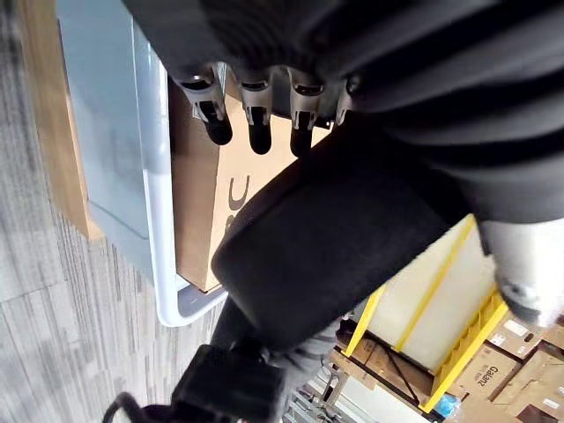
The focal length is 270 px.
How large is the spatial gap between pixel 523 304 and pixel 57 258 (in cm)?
96.1

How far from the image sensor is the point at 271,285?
101mm

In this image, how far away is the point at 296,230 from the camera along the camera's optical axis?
0.095m

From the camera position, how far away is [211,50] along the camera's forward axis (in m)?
0.071

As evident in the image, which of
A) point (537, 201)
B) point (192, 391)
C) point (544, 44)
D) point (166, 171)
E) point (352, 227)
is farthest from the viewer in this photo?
point (166, 171)

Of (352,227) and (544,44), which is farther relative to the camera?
(352,227)

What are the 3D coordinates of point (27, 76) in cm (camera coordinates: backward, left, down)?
(-52.4, 50.2, -29.2)

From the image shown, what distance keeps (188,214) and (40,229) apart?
0.566 meters

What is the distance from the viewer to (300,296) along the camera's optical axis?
98 millimetres

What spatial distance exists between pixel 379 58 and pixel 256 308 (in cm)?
8.8

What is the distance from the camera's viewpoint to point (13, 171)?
591 mm

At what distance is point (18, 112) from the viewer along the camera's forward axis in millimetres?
554

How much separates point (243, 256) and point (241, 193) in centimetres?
28.2

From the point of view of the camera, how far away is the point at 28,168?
610 millimetres

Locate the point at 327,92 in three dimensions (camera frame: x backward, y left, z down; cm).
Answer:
(-13.7, -2.0, -6.7)

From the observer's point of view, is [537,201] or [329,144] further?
[329,144]

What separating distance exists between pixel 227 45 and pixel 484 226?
0.086 m

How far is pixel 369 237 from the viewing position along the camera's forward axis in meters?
0.088

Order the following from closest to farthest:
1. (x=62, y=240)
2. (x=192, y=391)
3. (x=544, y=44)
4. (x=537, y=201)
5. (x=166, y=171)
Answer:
1. (x=544, y=44)
2. (x=537, y=201)
3. (x=192, y=391)
4. (x=166, y=171)
5. (x=62, y=240)

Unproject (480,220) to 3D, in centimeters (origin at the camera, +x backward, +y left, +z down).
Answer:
(-8.1, -5.6, -0.2)

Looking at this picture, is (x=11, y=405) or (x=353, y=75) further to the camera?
(x=11, y=405)

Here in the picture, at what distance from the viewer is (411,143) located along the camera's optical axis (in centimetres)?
7.3

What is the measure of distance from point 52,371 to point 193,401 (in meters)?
1.120
